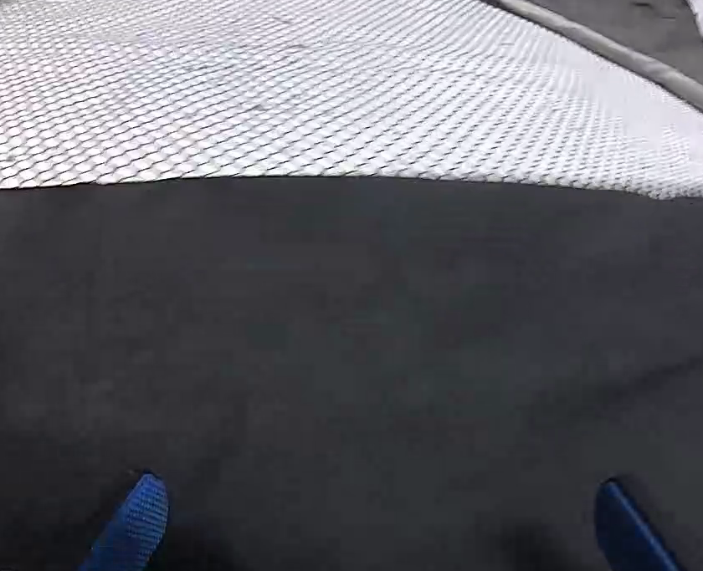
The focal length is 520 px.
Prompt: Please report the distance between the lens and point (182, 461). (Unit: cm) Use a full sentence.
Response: Seen from the camera, point (182, 461) lies at a depth of 13.3 centimeters.

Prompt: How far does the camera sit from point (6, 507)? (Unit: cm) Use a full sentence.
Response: The camera sees point (6, 507) at a depth of 10.9 centimeters.

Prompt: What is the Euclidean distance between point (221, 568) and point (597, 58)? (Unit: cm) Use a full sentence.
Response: The straight-line distance between point (221, 568) and point (597, 58) is 66.5 centimeters.

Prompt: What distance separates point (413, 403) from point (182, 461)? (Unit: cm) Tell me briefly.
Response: Straight-line distance, point (413, 403) to point (182, 461): 7.4 centimeters.

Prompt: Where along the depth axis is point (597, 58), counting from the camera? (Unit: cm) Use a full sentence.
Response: Along the camera's viewing axis, point (597, 58) is 55.4 centimeters out.

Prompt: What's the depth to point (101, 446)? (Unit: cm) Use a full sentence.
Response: The estimated depth of point (101, 446) from the camera is 13.1 centimeters.

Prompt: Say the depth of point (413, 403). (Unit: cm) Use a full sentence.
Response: Seen from the camera, point (413, 403) lies at a depth of 16.0 centimeters.

